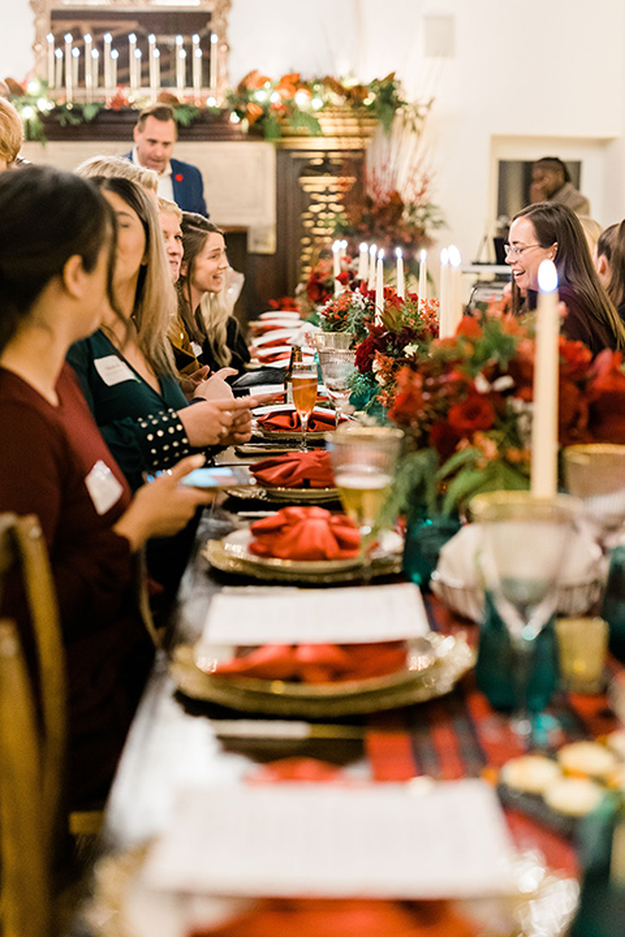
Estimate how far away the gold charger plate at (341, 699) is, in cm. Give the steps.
Opposite edges: (170, 677), (474, 661)
True span ≈ 28.8 cm
Span in the image = sqrt((474 - 170)^2 + (677 - 661)^2) = 304 px
Focal length ≈ 990 px
Distance from the camera = focal length * true span / span in the image = 990 * 28.8 / 304 = 93.8 cm
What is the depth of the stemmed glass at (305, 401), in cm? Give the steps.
Opposite edges: (304, 363), (304, 451)
True span ≈ 20.9 cm
Span in the image = 451 - 363 = 88 px
Distance from the camera = focal length * true span / span in the image = 990 * 20.9 / 88 = 235.1 cm
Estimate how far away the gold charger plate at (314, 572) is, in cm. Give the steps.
Opposite edges: (202, 549), (402, 567)
True span ≈ 27.0 cm
Span in the image = sqrt((402 - 202)^2 + (567 - 549)^2) = 201 px
Distance from the camera = focal length * true span / span in the image = 990 * 27.0 / 201 = 133.0 cm
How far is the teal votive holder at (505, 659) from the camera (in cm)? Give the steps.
Opposite edges: (491, 596), (492, 706)
True span ≈ 10.5 cm
Span in the image = sqrt((492 - 491)^2 + (706 - 596)^2) = 110 px
Distance from the camera = focal length * true span / span in the image = 990 * 10.5 / 110 = 94.5 cm
